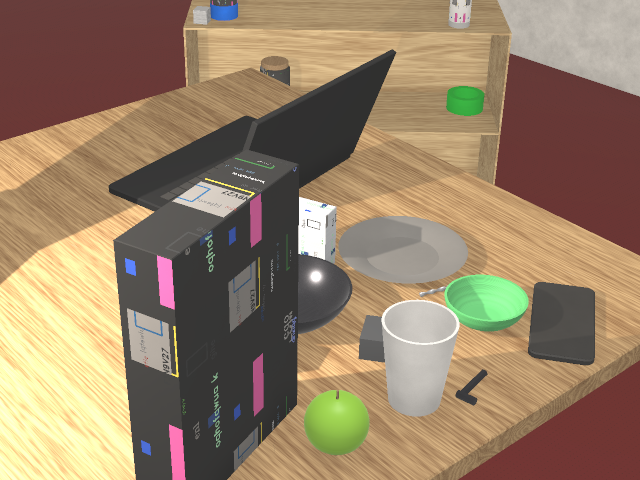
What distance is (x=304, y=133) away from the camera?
1423 mm

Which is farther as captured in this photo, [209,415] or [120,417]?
[120,417]

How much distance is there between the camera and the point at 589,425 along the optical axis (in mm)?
2430

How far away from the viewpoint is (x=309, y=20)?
2.950 m

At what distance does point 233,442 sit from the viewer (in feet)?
3.357

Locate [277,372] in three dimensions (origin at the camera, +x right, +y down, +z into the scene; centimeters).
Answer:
(-4.2, 13.1, 106.6)

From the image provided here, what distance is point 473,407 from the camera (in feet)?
3.716

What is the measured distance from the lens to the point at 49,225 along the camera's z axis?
4.725 ft

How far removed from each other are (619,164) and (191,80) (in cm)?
145.6

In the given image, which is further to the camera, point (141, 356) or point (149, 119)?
point (149, 119)

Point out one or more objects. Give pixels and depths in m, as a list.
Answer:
- plate (403,249): 1.396 m
- bowl (486,302): 1.292 m

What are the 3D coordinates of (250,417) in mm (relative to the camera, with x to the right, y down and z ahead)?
(-67, 171, 1041)

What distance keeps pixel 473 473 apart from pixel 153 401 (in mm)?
1480

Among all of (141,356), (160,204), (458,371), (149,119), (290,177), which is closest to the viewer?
(141,356)

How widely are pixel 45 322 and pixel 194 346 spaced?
0.402m

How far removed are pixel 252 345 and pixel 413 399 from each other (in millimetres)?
199

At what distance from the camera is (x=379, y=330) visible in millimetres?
1200

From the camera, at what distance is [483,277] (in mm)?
1295
